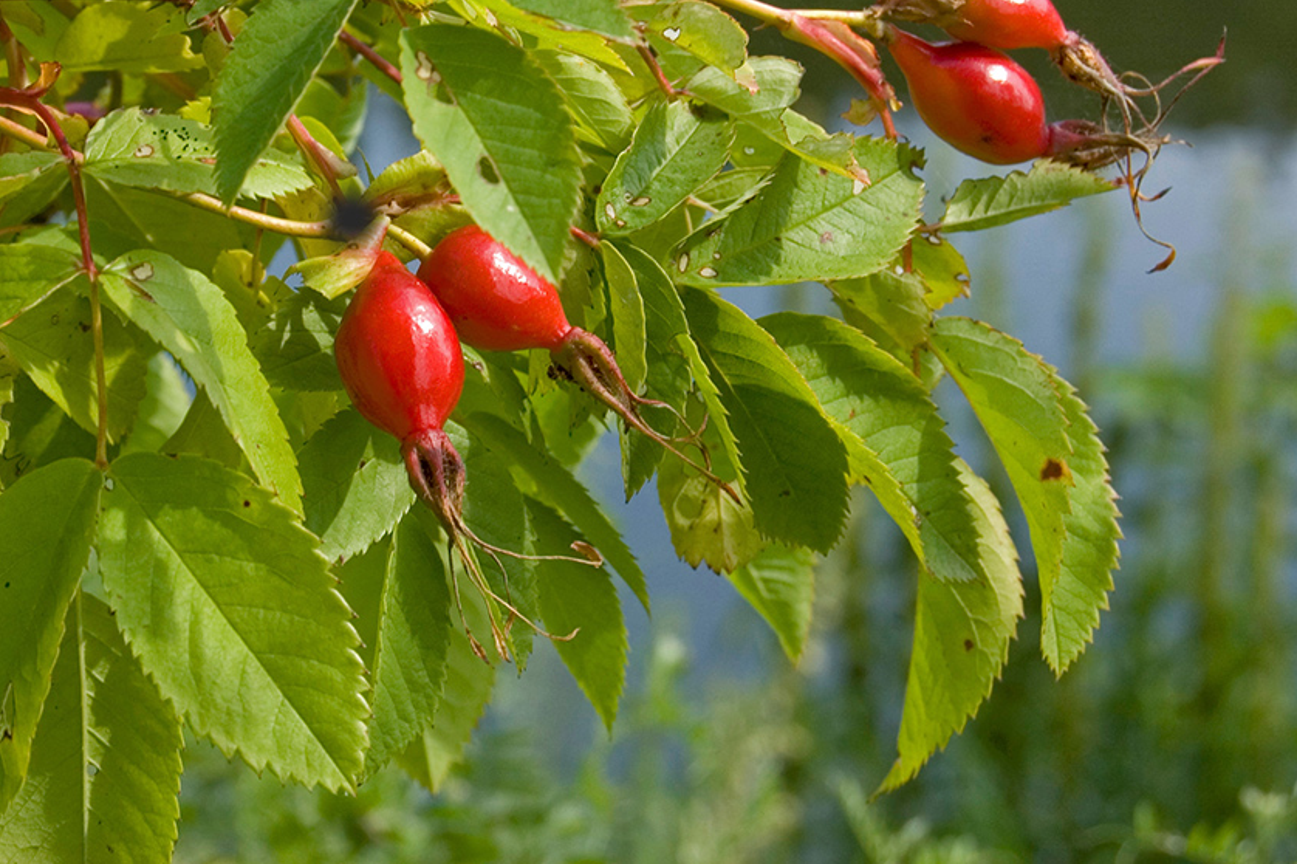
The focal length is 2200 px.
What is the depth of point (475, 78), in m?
0.233
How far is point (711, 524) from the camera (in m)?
0.259
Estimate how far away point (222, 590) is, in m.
0.232
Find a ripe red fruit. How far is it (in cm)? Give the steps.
Pixel: (400, 352)
Endpoints: (378, 253), (415, 432)
Span in pixels = √((415 - 378)² + (432 - 253)²) = 183 px
Actual span ≈ 2.0 cm
Distance = focal length · actual span / span in pixels = 2200 · 2.0 / 183 = 24.0 cm
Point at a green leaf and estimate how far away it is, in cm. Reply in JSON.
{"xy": [3, 641], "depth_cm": 22.7}
